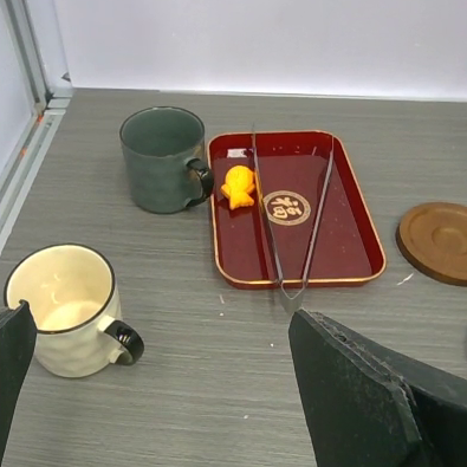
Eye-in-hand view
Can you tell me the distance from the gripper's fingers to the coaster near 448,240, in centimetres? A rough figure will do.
44

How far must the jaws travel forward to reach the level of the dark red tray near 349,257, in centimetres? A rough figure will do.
23

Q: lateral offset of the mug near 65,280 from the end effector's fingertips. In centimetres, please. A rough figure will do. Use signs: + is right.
-9

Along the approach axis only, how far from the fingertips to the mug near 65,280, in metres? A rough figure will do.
0.17

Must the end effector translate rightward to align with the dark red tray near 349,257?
Yes.

